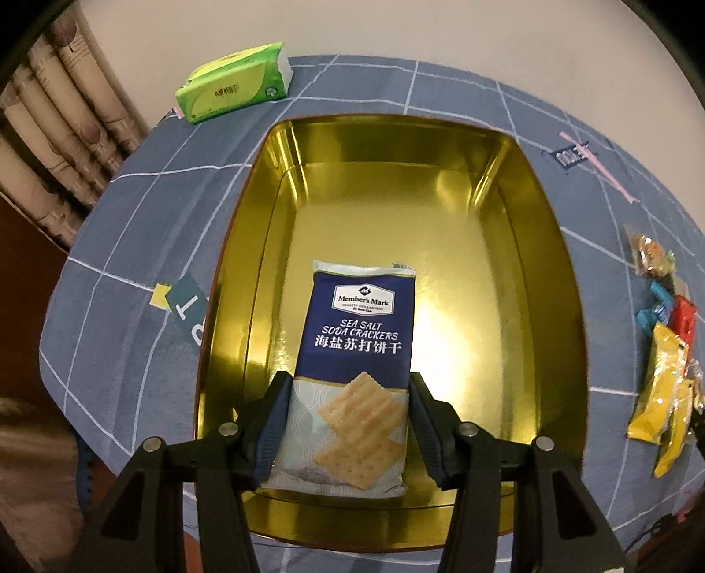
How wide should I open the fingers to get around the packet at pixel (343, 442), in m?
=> 0.046
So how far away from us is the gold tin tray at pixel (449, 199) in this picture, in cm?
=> 17.9
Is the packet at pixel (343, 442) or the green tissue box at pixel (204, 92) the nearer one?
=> packet
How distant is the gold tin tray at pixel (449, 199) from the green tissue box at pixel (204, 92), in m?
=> 0.300
